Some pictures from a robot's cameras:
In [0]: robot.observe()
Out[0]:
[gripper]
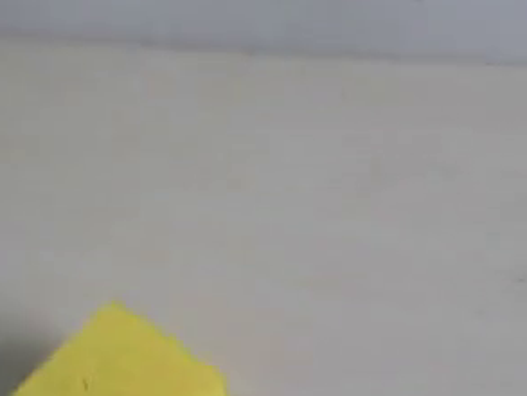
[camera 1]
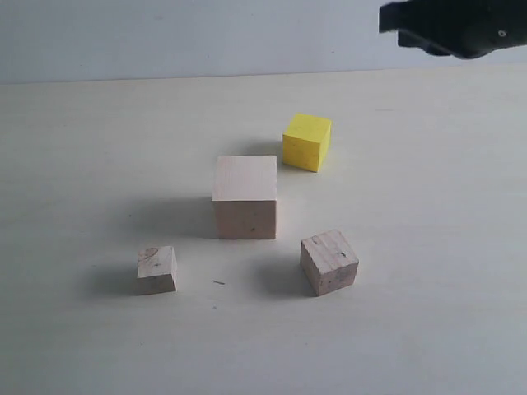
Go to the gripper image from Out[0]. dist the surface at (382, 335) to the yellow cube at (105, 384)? 13.4 centimeters
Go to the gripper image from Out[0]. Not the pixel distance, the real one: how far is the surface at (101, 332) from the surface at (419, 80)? 24.6 centimeters
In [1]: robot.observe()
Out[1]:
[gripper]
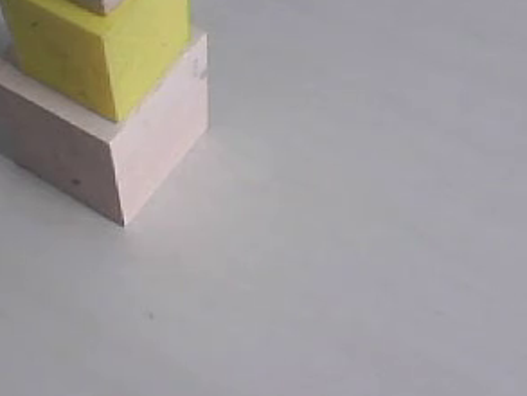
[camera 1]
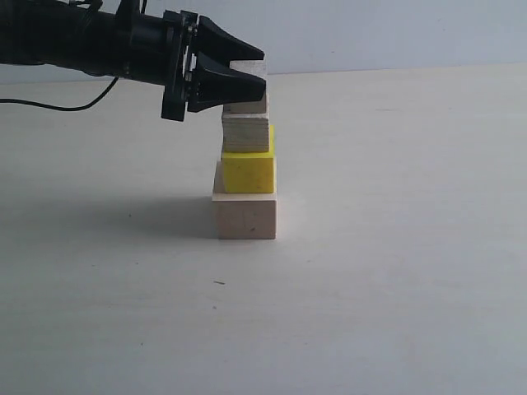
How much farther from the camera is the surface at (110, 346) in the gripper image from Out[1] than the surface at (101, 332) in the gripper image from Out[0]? 10.1 centimeters
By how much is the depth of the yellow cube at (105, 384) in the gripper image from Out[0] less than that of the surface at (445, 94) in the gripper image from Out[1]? 20.8 centimeters
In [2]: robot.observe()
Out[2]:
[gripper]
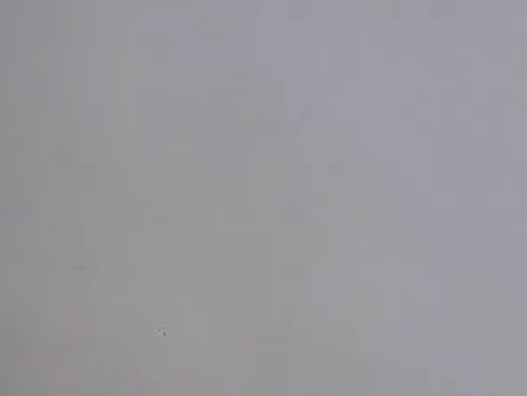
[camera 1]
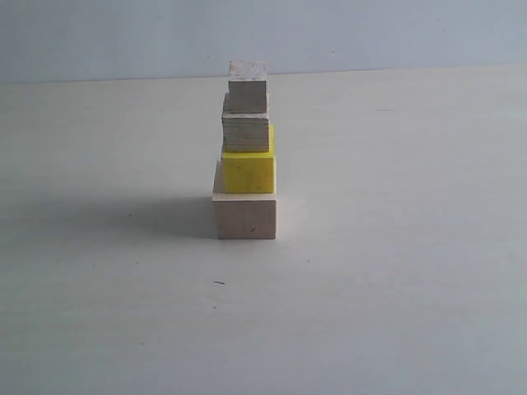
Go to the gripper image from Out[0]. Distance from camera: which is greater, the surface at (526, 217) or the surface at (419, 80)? the surface at (419, 80)
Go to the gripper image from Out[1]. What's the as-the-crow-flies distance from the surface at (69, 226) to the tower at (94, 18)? 14.6 centimeters
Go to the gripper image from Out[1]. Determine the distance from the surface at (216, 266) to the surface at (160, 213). 4.6 centimeters
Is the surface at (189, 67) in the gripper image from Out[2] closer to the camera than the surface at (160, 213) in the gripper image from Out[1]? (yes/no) no
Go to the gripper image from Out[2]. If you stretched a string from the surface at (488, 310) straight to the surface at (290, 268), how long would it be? 16.0 centimeters
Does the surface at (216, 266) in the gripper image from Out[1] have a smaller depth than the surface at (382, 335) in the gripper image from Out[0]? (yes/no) no
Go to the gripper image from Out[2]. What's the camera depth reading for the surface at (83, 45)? 74.4 centimeters
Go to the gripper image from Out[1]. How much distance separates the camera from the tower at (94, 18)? 37.4 centimeters
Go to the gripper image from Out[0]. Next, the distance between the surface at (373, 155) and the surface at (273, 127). 5.7 centimeters
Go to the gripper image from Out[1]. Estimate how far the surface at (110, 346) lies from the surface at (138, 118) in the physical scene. 11.7 centimeters
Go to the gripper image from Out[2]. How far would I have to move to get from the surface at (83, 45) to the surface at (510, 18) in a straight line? 33.5 centimeters
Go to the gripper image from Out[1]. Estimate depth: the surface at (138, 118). 43.0 centimeters
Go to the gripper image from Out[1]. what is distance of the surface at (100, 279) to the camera 46.6 centimeters
